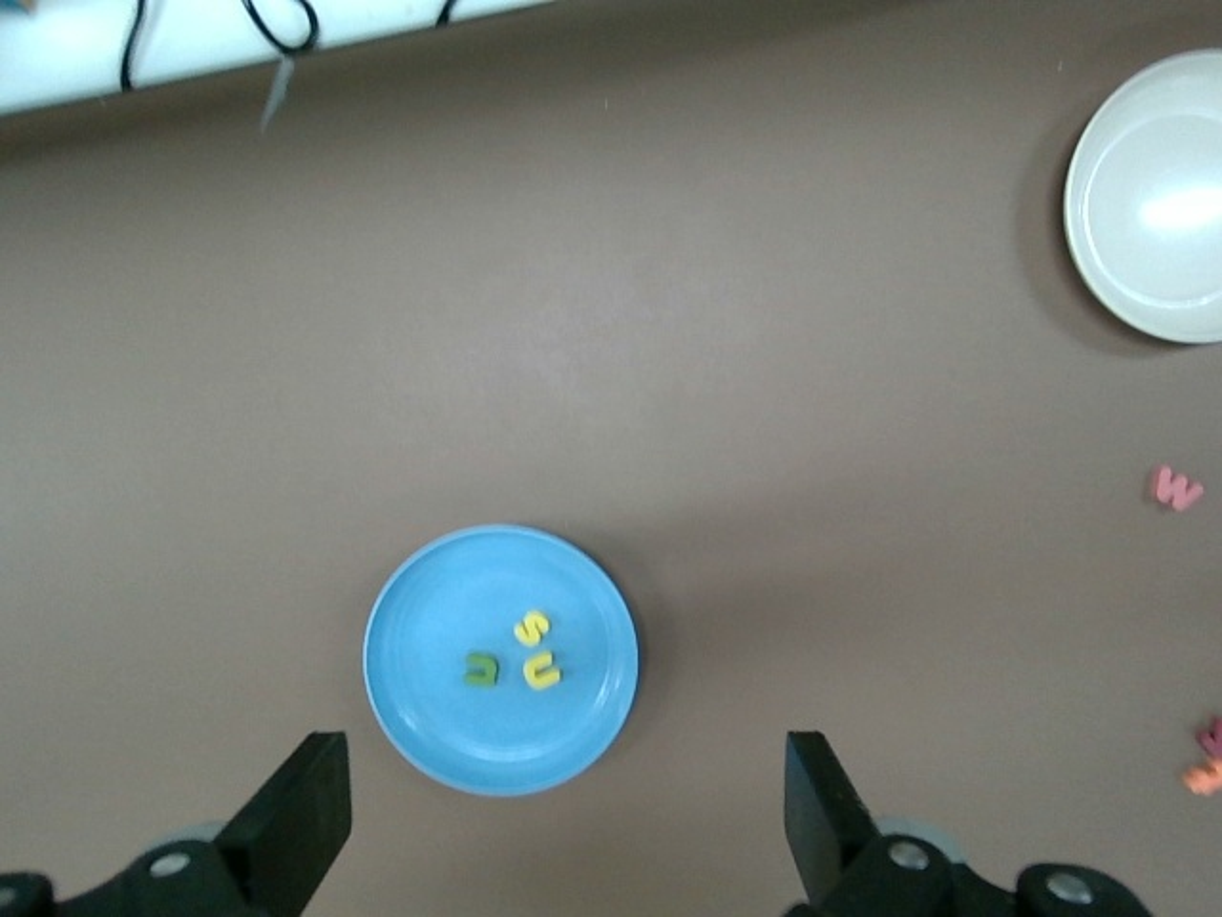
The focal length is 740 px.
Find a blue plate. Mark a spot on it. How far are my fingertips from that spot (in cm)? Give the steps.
Where the fingertips would meet: pixel (570, 746), depth ≈ 16.4 cm
Blue plate: pixel (506, 736), depth ≈ 55.5 cm
Forward = object depth - fingertip depth = 55.5 - 16.4 = 39.1 cm
Right of the fingertips ≈ -7.2 cm
Down from the fingertips ≈ 14.0 cm
Total distance = sqrt(forward^2 + right^2 + down^2) = sqrt(39.1^2 + (-7.2)^2 + 14.0^2) = 42.2 cm
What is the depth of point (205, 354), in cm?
54.2
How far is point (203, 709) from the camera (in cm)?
56.0
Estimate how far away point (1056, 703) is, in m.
0.562
